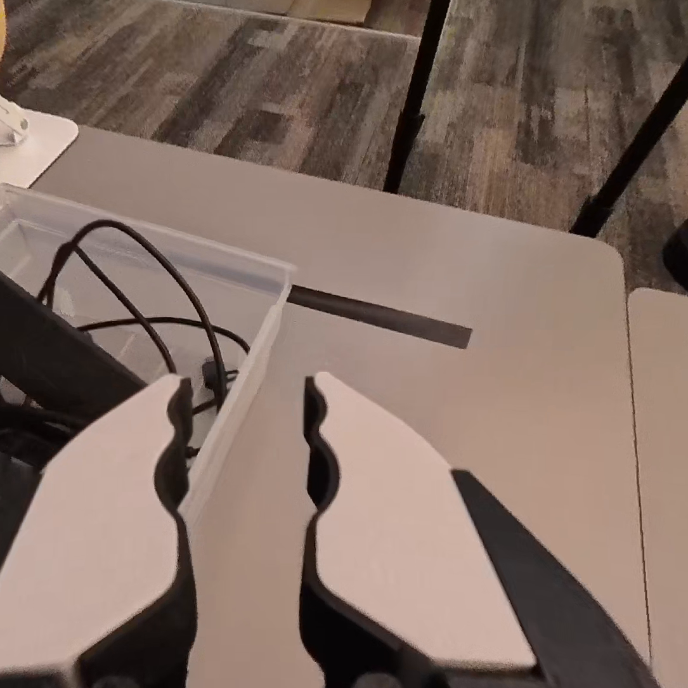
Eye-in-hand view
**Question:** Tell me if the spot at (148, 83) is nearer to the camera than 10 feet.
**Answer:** yes

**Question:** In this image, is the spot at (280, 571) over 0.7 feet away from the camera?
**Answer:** yes

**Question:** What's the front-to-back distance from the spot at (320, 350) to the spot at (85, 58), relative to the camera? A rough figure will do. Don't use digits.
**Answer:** six feet

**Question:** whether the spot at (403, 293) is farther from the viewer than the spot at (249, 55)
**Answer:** no

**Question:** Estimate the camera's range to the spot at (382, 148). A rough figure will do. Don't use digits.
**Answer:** six feet

